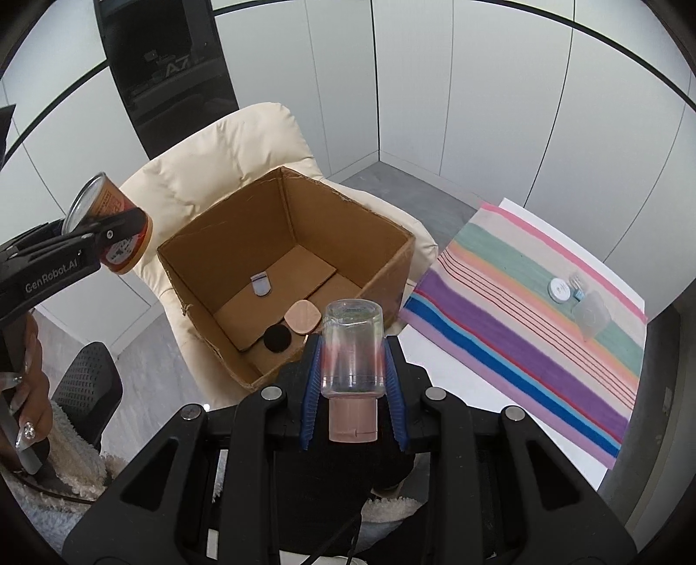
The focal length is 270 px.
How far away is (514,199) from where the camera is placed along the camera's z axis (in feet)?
3.356

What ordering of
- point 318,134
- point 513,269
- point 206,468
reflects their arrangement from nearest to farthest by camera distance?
point 206,468, point 513,269, point 318,134

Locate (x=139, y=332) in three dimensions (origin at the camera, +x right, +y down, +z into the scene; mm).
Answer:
(-1010, 281, 973)

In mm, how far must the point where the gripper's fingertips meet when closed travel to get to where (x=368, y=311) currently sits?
20

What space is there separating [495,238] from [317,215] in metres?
0.398

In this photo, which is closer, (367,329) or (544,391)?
(367,329)

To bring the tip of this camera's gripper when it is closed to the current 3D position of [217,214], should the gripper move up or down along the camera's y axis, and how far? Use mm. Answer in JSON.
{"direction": "up", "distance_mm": 140}

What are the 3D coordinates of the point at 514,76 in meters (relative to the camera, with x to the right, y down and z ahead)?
(0.611, -0.734, 0.641)

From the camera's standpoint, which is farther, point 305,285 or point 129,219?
point 305,285

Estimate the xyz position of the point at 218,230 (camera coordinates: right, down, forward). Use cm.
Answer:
(-23.5, -7.9, 43.6)

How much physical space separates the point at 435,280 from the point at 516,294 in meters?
0.176

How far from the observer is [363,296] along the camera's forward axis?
0.972 feet

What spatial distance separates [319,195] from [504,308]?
39.7 centimetres

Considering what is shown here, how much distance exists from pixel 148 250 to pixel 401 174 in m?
1.353

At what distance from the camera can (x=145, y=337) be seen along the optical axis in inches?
38.10

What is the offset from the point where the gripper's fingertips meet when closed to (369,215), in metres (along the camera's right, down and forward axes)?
(0.027, -0.122, 0.251)

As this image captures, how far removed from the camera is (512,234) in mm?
549

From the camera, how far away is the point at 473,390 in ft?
1.212

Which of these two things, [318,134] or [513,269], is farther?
[318,134]

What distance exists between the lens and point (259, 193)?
46.1cm

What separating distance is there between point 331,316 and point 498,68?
1.121 meters

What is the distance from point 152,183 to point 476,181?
1266 millimetres

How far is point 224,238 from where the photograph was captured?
0.456 metres

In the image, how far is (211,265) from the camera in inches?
18.16

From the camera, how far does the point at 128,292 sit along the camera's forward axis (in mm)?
849

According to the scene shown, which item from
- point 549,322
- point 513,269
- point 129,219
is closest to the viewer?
point 129,219

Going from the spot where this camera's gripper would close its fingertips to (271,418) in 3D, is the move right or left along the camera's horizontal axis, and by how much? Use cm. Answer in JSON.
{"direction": "left", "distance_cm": 2.4}
